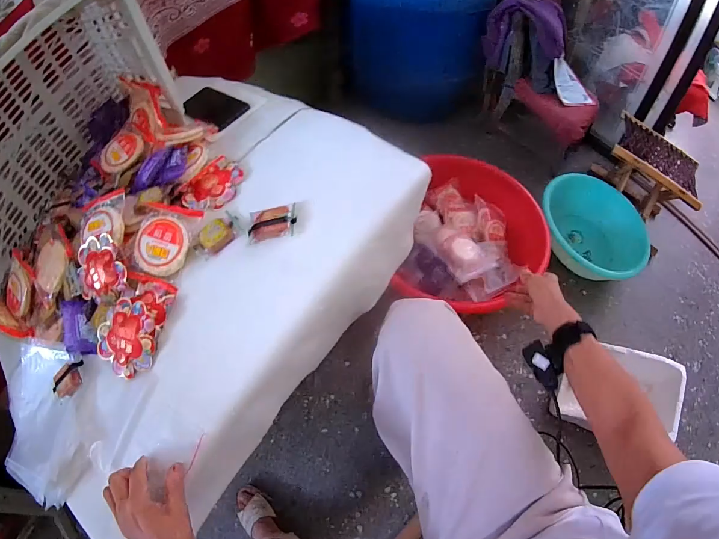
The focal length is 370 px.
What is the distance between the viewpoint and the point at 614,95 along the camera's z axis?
1.022 metres

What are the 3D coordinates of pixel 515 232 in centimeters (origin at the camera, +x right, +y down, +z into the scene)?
(43.4, -11.2, 97.8)

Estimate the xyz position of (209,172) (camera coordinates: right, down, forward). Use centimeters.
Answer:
(-22.4, -14.7, 50.9)

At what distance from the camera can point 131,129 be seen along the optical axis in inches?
20.80

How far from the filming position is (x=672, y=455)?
0.647 feet

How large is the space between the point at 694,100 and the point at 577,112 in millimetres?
706

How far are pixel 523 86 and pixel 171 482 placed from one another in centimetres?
128.7

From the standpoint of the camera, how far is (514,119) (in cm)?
110.7

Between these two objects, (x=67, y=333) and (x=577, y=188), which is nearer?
(x=67, y=333)

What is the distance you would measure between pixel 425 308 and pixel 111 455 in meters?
0.434

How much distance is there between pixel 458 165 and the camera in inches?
39.37

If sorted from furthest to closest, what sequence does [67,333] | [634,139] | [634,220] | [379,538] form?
1. [634,220]
2. [634,139]
3. [379,538]
4. [67,333]

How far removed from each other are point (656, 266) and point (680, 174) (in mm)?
342

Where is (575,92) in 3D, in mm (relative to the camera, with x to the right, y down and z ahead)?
(684, -608, 970)

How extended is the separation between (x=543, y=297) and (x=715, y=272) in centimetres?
115.6

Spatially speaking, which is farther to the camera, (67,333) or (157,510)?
(67,333)

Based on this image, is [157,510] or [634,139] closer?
[157,510]

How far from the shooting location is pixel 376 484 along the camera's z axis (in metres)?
0.718

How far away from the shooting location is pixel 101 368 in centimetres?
38.4

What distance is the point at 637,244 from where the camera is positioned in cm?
92.5

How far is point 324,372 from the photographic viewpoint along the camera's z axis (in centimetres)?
85.9

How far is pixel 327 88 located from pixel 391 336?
121.4 cm

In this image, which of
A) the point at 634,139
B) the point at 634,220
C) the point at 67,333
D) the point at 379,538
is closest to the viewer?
the point at 67,333
